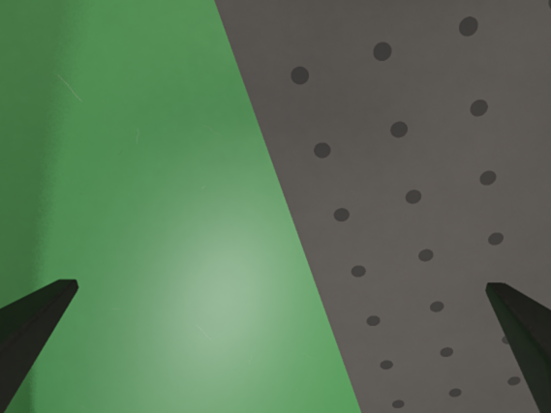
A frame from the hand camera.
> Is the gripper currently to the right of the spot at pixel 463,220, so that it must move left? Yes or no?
no
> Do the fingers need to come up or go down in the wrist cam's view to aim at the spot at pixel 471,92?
up
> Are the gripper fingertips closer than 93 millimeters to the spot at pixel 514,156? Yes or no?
no
